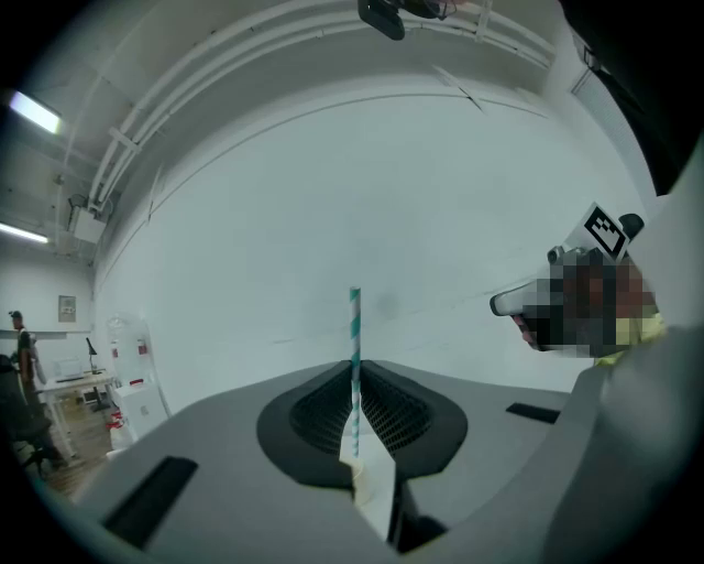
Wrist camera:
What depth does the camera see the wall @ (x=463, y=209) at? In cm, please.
50.3
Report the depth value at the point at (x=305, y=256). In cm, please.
55.3
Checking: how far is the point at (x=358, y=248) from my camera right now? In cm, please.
53.4
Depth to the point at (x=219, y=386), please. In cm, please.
54.5
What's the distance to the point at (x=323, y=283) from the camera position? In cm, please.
53.5
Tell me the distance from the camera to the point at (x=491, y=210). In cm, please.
48.9
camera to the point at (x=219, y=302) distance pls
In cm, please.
58.2
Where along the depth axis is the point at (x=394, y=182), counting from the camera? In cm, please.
54.4
